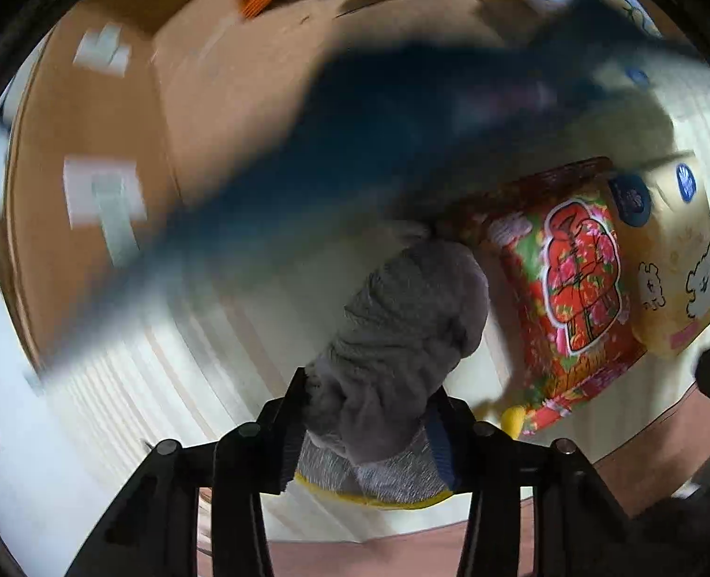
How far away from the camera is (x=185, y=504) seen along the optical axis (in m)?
0.051

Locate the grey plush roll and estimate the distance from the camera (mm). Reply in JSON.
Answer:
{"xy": [408, 322], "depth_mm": 94}

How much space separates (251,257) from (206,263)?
30mm

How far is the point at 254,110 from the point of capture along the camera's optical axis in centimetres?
11.7

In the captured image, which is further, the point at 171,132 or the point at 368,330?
the point at 171,132

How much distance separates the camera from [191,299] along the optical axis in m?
0.147

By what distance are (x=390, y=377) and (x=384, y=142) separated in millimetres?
95

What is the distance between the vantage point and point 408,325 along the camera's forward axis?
3.70 inches

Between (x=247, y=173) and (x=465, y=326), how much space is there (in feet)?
0.389

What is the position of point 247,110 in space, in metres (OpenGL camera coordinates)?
(-0.054, 0.089, -0.118)

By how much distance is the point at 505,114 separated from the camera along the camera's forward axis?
0.099 meters

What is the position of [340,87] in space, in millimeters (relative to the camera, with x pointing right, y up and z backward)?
(-7, 93, -111)

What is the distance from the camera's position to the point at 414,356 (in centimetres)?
9.1

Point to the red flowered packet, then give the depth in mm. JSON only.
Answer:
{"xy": [572, 285], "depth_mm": 86}

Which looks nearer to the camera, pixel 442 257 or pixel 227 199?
pixel 442 257

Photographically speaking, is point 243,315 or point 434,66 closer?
point 434,66

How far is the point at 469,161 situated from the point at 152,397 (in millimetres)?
257

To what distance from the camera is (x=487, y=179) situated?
108 mm

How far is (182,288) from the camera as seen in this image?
0.481 feet
